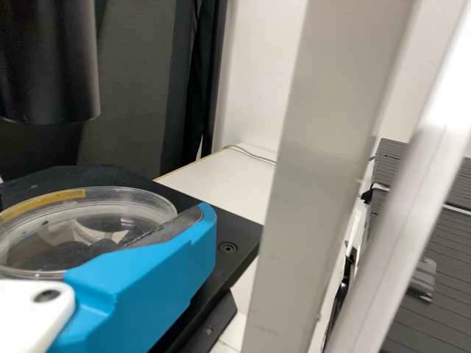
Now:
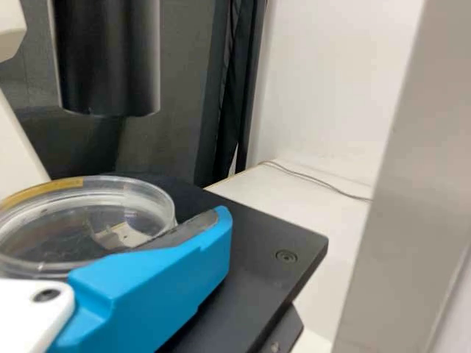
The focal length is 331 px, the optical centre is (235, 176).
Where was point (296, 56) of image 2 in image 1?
[258, 46]
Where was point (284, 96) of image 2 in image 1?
[247, 84]
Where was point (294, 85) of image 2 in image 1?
[256, 74]
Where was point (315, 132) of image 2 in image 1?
[277, 119]
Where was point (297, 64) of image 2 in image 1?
[259, 53]
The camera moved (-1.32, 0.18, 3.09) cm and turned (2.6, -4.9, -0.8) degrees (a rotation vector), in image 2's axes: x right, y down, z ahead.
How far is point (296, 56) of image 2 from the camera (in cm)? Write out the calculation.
Same point in image 1: (258, 46)
Lens distortion: small
Without the rotation = (258, 46) rotated by (-2.6, 4.9, 0.8) degrees = (288, 62)
Parallax in x = 288 - 296 = -8 px, too small to triangulate
Depth by eye ~ 73.0 cm
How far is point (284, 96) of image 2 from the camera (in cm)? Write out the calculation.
Same point in image 1: (247, 84)
Lens distortion: small
Without the rotation = (247, 84) rotated by (-2.6, 4.9, 0.8) degrees = (276, 100)
Parallax in x = 276 - 284 = -8 px, too small to triangulate
Depth by eye ~ 78.0 cm
